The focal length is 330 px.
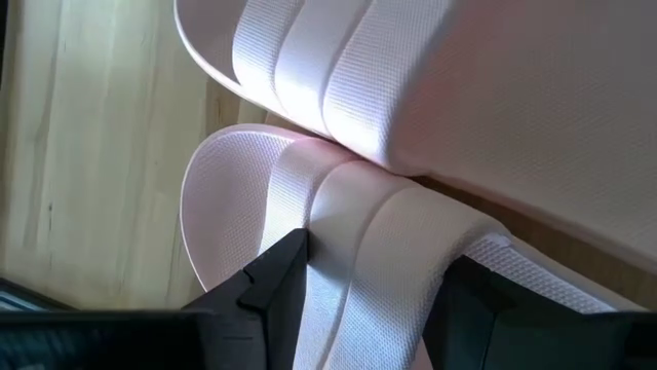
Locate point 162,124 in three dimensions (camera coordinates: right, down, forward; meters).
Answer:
(-0.186, -0.070, 0.366)

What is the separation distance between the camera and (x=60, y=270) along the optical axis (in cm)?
42.2

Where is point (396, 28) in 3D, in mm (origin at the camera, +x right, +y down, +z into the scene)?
(19, -45, 94)

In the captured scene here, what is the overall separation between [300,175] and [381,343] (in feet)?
0.185

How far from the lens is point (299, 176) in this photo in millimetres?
111

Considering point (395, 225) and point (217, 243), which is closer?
point (395, 225)

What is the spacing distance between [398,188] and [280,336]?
5.4 cm

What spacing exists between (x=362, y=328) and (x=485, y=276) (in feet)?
0.123

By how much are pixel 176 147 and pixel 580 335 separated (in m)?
0.383

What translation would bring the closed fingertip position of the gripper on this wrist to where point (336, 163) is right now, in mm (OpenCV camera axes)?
(-8, -27, 3)

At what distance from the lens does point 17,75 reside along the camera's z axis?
0.430m

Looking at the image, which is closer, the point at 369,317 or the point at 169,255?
the point at 369,317

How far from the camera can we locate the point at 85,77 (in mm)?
396

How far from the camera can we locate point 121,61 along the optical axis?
380mm

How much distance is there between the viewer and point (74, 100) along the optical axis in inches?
15.88

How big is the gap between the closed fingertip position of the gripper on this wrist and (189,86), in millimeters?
319

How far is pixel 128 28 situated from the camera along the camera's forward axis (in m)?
0.375

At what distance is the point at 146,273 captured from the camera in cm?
38.1

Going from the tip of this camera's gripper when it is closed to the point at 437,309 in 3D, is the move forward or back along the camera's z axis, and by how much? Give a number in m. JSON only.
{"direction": "back", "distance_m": 0.029}

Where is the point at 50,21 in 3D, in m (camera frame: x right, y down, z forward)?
(-0.347, -0.207, 0.408)

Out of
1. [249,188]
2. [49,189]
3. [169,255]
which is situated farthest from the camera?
[49,189]

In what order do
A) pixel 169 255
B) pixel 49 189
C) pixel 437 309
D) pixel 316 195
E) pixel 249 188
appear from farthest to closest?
pixel 49 189
pixel 169 255
pixel 249 188
pixel 316 195
pixel 437 309

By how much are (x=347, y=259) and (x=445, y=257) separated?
0.027 metres

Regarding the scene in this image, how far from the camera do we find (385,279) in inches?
3.46

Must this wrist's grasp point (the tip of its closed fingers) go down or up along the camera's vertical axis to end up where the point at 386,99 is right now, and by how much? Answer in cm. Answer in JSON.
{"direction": "up", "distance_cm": 4.4}

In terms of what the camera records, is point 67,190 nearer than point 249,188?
No

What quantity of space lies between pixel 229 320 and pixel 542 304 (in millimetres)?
56
